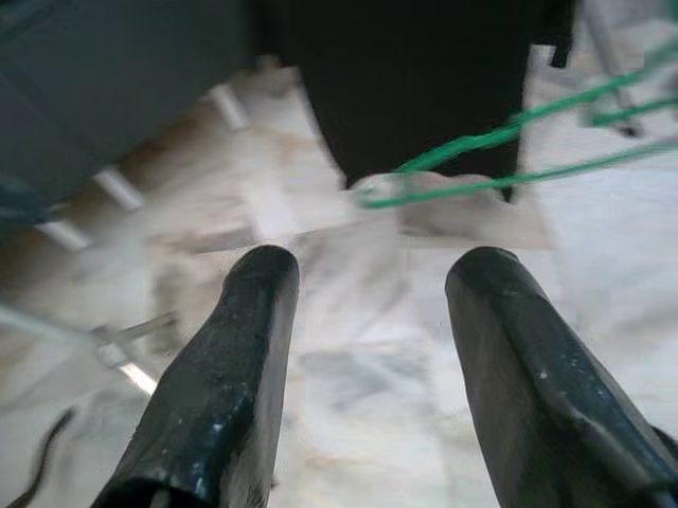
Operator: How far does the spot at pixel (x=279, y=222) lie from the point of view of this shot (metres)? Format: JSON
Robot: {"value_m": 1.096}
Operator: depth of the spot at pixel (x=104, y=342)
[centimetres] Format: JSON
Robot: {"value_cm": 63.9}
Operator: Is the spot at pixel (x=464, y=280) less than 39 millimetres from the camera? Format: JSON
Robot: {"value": false}
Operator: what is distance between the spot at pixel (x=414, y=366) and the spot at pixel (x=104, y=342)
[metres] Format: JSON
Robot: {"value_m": 0.536}
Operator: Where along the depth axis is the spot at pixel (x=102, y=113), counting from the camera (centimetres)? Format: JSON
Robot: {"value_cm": 93.8}
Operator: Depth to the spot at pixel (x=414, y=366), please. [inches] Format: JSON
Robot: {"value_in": 32.3}
